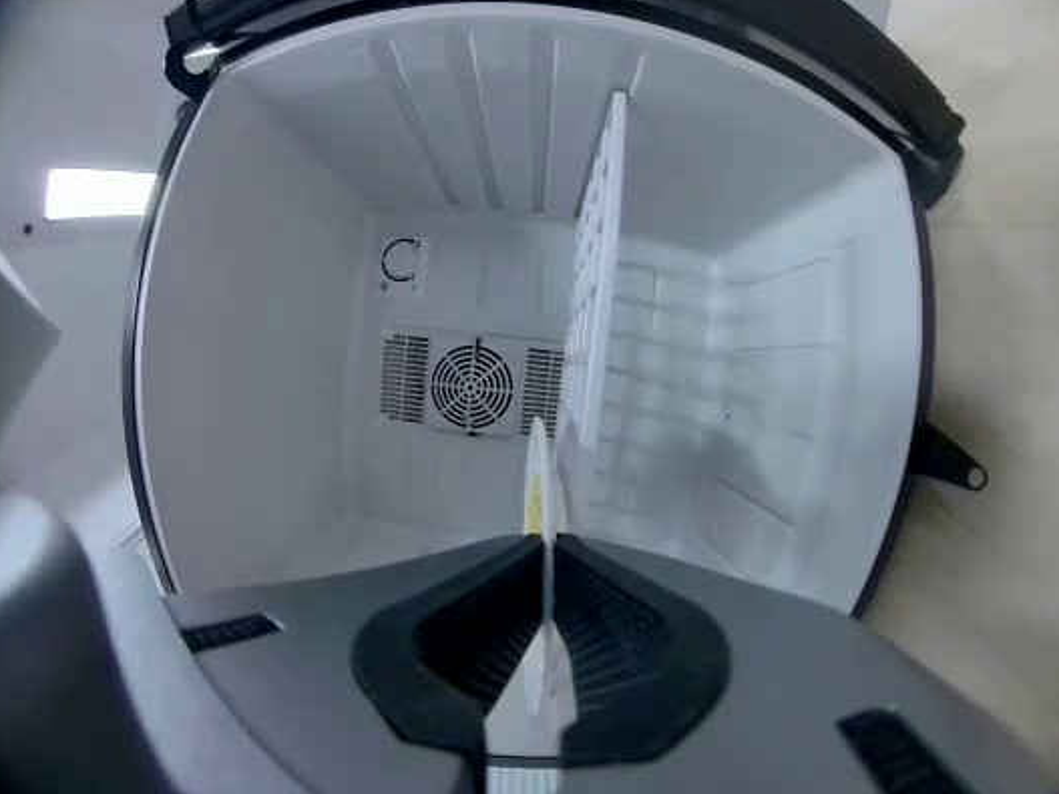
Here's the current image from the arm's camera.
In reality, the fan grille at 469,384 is 3.2 in wide.
